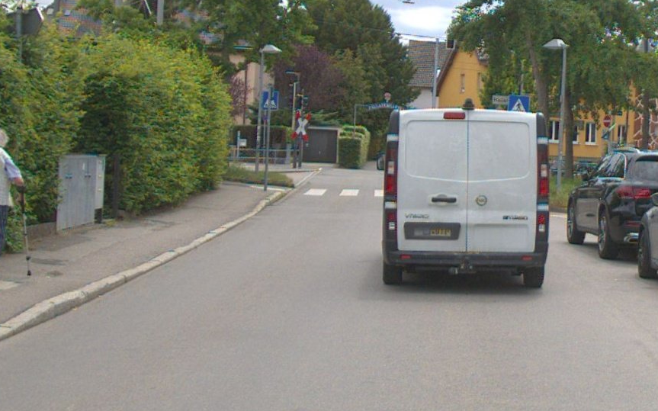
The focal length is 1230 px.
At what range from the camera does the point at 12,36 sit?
16.4m

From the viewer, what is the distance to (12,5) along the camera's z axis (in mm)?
16839

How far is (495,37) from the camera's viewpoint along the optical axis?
3433 centimetres

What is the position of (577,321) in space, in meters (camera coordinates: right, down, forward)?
(2.24, 1.01, 11.01)

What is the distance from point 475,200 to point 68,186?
25.6 ft

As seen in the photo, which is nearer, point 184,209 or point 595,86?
point 184,209

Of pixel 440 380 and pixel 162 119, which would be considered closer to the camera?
pixel 440 380

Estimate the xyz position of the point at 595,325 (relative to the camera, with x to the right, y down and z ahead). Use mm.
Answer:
(2354, 1023, 10778)

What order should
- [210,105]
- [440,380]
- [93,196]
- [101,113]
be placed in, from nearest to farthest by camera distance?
[440,380] → [93,196] → [101,113] → [210,105]

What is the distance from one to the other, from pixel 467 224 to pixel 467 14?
73.7 ft

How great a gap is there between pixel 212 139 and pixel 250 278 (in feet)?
53.9

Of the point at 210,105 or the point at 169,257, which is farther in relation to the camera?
the point at 210,105

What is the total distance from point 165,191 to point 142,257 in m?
8.76

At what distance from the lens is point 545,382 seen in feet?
26.9

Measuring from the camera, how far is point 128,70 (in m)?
23.2

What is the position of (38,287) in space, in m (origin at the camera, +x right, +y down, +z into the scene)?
(-2.90, 0.78, 13.01)

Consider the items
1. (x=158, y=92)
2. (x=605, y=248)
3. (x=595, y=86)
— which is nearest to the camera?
(x=605, y=248)

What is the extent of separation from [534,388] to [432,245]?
5085mm

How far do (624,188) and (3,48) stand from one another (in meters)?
8.54

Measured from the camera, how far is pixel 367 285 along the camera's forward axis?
544 inches

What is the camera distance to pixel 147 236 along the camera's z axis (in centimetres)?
2020

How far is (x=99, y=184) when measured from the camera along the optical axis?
21050 mm

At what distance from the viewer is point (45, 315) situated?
11.5 m
